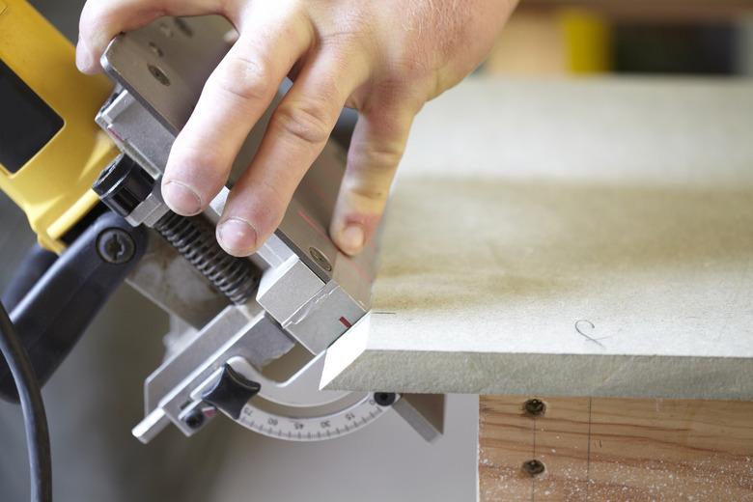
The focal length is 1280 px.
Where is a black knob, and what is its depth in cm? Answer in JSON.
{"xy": [231, 392], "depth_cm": 51.1}
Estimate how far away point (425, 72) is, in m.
0.549
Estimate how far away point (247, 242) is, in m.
0.477
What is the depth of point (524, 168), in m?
0.733
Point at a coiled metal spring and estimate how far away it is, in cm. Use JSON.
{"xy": [209, 256], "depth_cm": 52.5}
